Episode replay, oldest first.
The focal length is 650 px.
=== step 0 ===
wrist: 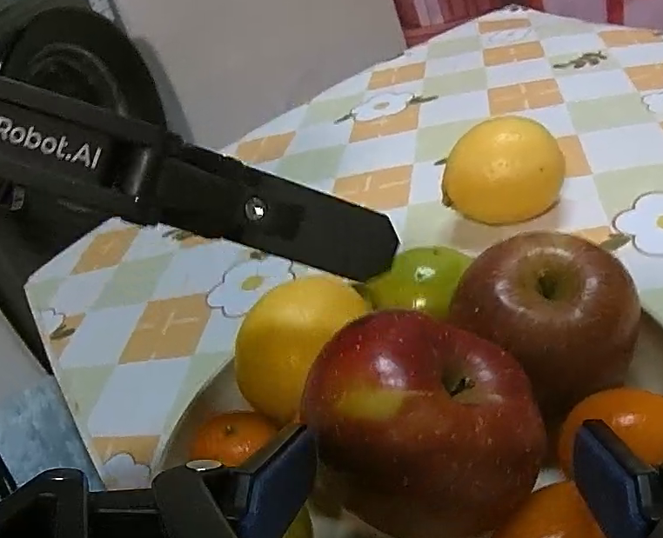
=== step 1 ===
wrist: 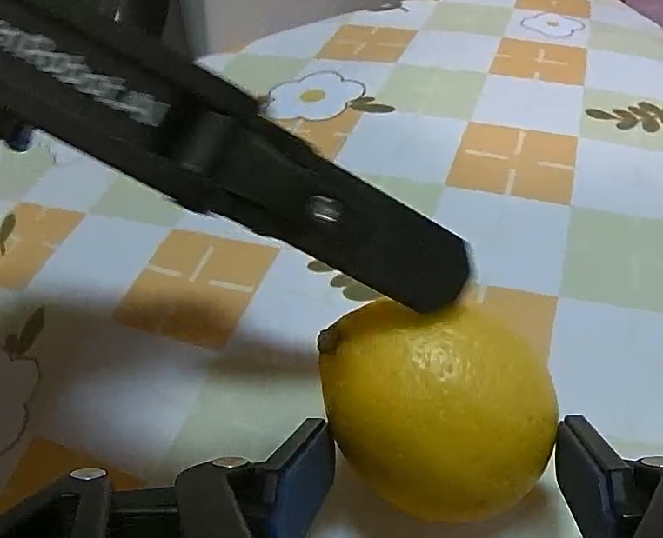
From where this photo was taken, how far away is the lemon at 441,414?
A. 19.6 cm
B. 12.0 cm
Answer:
B.
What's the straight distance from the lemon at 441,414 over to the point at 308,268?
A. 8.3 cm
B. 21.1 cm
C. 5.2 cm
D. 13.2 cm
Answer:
D.
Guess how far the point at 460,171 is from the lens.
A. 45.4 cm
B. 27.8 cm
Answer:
B.
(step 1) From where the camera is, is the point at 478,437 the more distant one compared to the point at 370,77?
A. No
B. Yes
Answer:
A.
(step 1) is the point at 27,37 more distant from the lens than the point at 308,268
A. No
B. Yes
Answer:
A.
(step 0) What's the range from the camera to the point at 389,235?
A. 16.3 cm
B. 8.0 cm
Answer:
A.
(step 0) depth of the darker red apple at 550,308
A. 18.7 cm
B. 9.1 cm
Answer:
A.
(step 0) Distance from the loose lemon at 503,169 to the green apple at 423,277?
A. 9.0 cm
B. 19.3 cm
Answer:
A.
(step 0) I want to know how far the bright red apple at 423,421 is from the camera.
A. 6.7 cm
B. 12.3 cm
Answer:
B.
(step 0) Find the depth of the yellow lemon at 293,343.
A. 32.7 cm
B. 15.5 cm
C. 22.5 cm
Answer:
C.
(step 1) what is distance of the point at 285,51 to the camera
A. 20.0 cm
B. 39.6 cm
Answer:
B.
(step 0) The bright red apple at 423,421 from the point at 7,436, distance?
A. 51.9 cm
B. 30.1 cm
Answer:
B.
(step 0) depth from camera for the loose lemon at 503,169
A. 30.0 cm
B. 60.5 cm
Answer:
A.
